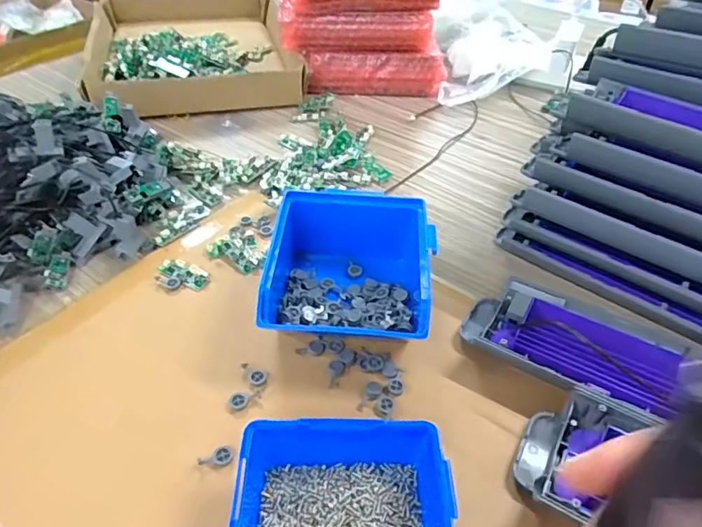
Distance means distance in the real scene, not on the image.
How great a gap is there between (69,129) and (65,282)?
16.3 centimetres

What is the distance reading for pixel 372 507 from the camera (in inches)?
11.29

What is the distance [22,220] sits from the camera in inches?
17.54

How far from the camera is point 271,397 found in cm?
35.5

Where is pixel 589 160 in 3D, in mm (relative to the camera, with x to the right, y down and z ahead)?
(181, -78, 390)

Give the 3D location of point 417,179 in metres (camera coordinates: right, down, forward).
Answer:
(0.074, -0.095, 0.577)

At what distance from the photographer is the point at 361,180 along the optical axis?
56.2 centimetres

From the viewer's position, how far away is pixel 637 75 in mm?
425

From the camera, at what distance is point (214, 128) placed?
0.64m

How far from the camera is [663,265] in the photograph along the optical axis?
38.9 cm

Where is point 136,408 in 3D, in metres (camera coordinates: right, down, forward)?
(-0.179, 0.122, 0.430)

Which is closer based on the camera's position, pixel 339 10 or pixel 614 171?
pixel 614 171

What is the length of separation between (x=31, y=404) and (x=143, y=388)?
0.277 feet

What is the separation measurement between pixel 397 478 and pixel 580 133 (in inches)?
11.03

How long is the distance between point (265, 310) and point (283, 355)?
0.05m

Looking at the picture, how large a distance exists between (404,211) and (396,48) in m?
0.38

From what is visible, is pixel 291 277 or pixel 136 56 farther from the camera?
pixel 136 56

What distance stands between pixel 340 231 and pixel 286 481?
210 millimetres

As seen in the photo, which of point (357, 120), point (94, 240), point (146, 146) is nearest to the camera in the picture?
point (94, 240)

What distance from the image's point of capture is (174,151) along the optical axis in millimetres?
552

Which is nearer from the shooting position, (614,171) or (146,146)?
(614,171)

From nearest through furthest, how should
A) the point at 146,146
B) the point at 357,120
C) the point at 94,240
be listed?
the point at 94,240
the point at 146,146
the point at 357,120

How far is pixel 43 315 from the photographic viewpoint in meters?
0.41
